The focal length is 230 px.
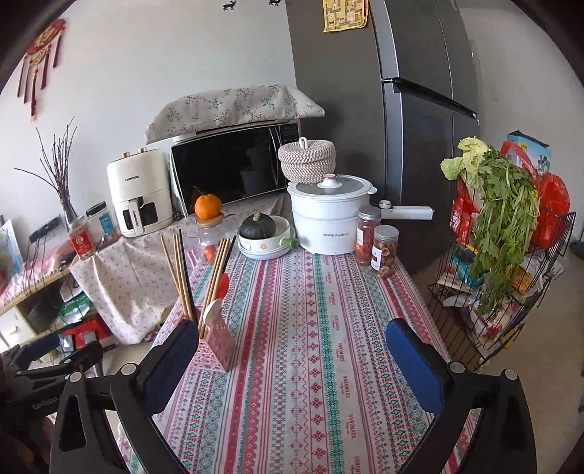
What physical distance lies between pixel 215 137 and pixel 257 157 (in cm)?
16.5

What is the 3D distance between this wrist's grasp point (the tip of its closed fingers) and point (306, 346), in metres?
0.285

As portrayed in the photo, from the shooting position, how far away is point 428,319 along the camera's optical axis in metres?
0.383

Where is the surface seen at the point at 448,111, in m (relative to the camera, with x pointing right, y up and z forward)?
(0.631, 0.590, 0.606)

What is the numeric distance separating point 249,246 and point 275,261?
84mm

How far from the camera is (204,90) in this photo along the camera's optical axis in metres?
0.726

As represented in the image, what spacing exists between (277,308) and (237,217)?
0.356 m

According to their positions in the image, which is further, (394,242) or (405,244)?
(405,244)

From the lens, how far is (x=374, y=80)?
52.1cm

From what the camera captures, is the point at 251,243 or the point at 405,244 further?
the point at 405,244

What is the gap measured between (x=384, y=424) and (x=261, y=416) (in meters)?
0.181

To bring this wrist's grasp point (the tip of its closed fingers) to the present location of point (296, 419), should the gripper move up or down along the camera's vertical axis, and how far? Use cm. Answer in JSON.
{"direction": "down", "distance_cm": 20.2}

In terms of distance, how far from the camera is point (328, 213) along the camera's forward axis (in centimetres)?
53.0

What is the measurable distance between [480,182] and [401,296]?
0.304 metres

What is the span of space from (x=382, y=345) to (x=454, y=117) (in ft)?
3.158

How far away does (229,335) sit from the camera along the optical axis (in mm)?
378

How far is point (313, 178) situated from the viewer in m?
0.595

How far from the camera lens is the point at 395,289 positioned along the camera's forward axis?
1.564ft

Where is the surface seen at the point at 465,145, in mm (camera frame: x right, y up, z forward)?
(337, 218, 305)

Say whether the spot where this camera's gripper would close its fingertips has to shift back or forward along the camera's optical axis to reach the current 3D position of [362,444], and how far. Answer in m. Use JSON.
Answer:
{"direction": "forward", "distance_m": 0.084}

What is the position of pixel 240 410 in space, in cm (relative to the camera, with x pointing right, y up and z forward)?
(-8.3, -23.9, 28.3)

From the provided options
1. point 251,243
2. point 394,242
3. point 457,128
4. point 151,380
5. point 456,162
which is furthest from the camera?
point 457,128

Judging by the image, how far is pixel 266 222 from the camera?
61.3 cm

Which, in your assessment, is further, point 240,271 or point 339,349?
point 240,271

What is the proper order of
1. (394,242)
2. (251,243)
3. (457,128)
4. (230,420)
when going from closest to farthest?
1. (230,420)
2. (394,242)
3. (251,243)
4. (457,128)

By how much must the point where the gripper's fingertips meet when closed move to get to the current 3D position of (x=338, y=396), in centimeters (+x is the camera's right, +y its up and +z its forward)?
(6.7, -17.8, 16.4)

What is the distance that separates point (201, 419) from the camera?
265mm
